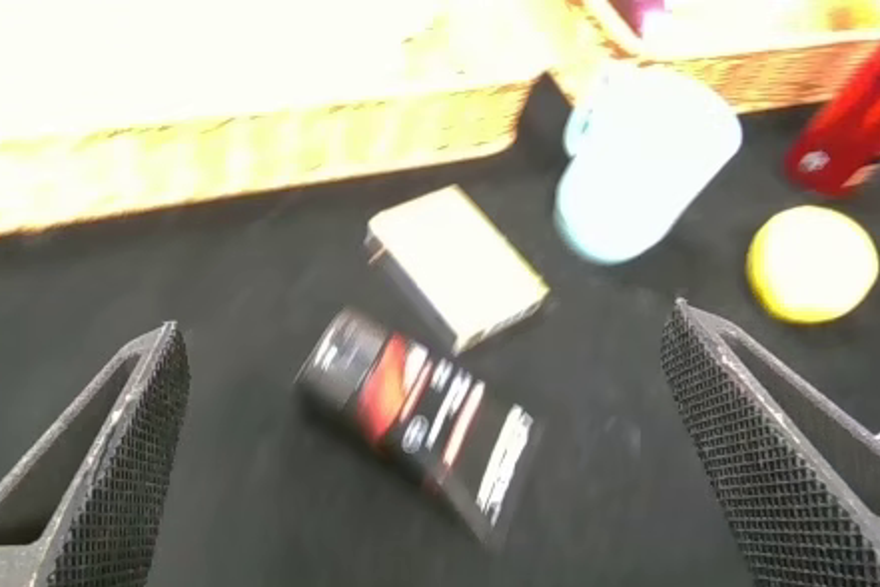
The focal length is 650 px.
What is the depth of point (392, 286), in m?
0.39
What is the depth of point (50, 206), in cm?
36.1
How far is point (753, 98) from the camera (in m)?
0.53
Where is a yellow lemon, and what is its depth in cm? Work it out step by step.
Location: (813, 252)
Edges: (767, 222), (853, 308)
Span in pixels = sqrt((853 - 767)**2 + (308 - 222)**2) = 122 px
Real span ~ 7.3 cm
Depth = focal length * real span / span in pixels = 650 * 7.3 / 122 = 38.9 cm
